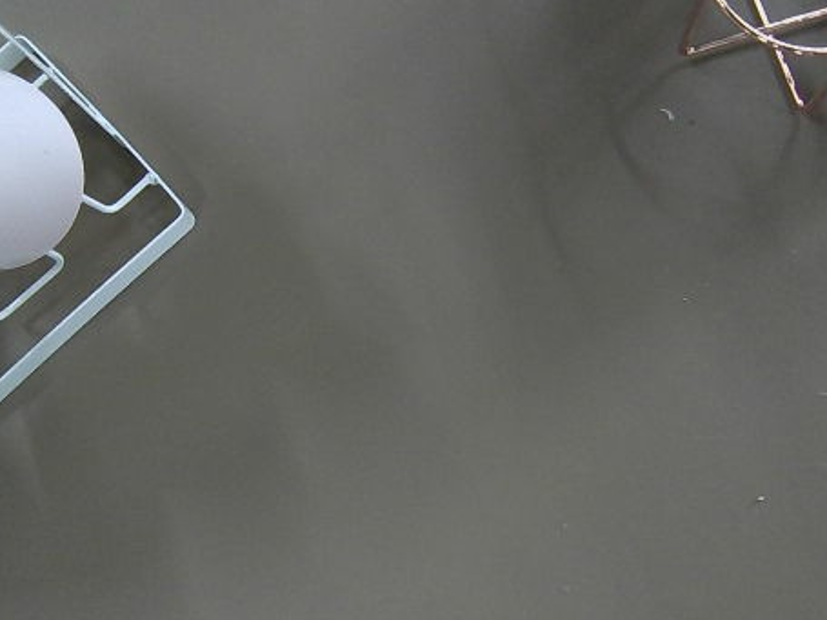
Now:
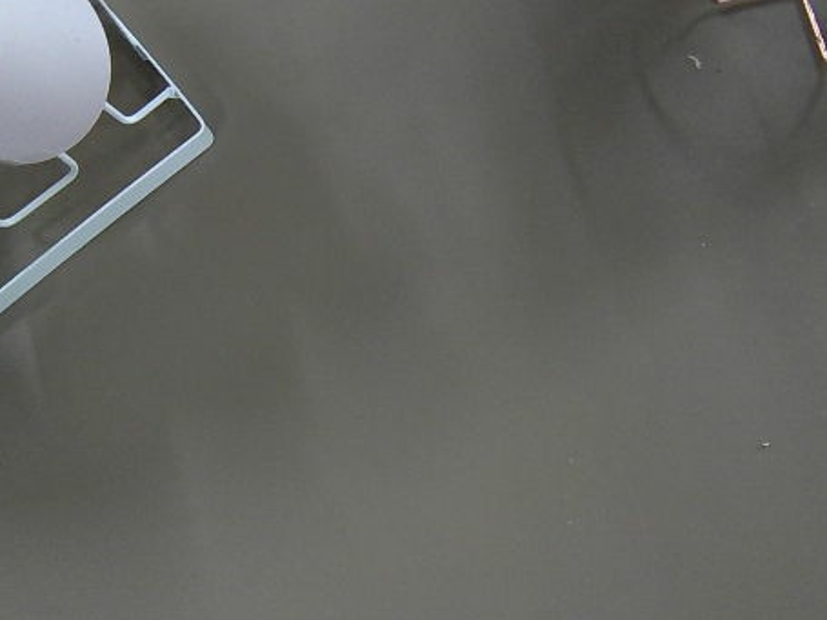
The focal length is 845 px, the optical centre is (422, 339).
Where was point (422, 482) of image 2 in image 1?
[418, 554]
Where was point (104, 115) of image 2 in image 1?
[84, 207]
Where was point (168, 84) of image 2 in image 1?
[147, 170]
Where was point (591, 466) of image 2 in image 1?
[586, 529]
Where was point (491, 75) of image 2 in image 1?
[465, 140]
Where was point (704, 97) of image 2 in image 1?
[678, 149]
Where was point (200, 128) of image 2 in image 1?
[181, 212]
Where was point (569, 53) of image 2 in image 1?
[542, 114]
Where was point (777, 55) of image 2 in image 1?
[749, 102]
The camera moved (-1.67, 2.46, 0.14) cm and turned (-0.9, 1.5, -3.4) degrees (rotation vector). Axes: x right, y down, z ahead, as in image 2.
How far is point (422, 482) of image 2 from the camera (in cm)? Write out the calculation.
Match in image 1: (418, 554)
Lens distortion: small
Corrected for the turn = (418, 554) rotated by (0.9, -1.5, 3.4) degrees = (384, 539)
Shift in y = 539 - 482 = 57 px
Pixels from centre = 539 - 339 = 200 px
Depth = (focal length * move down - pixels from centre * move ahead) / shift = (845 * 2.46 - 200 * 0.14) / 57 = (2078.7 - 28) / 57 = 2050.7 / 57 = 36.0 cm
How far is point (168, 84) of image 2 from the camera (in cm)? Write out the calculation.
Match in image 1: (147, 170)
Lens distortion: small
Corrected for the turn = (147, 170) rotated by (0.9, -1.5, 3.4) degrees = (132, 138)
Shift in y = 138 - 84 = 54 px
Pixels from centre = 138 - 339 = -201 px
Depth = (focal length * move down - pixels from centre * move ahead) / shift = (845 * 2.46 - (-201) * 0.14) / 54 = (2078.7 - (-28.14)) / 54 = 2106.84 / 54 = 39.0 cm
